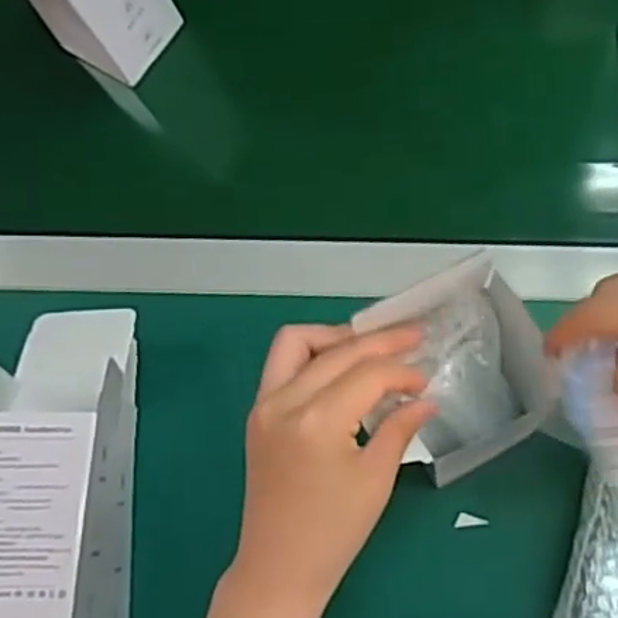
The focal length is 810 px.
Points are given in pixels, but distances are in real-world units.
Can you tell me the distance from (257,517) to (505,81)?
0.615m

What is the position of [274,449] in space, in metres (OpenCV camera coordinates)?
(-0.012, 0.056, 0.337)

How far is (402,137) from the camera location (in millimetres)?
820

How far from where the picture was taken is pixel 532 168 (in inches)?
33.95

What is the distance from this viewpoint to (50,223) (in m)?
1.104

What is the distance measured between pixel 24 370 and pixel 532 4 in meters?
0.595

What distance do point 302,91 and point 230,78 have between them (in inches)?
2.71

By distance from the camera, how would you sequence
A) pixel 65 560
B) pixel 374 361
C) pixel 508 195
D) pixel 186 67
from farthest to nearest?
pixel 508 195
pixel 186 67
pixel 65 560
pixel 374 361

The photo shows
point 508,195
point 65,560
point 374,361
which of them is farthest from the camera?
point 508,195

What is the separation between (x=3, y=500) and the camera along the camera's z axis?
17.61 inches

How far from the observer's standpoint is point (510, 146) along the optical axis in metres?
0.843

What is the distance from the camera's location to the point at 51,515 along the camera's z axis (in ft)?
1.455

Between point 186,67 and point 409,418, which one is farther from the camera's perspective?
point 186,67

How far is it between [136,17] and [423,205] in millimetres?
341

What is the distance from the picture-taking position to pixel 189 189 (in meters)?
0.813

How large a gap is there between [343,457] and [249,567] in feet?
0.212

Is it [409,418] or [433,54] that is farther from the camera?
[433,54]

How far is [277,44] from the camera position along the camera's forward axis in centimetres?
77.7

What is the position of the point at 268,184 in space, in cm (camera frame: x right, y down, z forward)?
(-3.6, -12.4, 82.0)

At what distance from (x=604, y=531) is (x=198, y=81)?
0.537 m

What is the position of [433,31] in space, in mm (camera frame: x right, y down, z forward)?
(126, -278, 794)

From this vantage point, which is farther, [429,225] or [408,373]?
[429,225]

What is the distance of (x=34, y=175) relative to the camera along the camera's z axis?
1.086 m
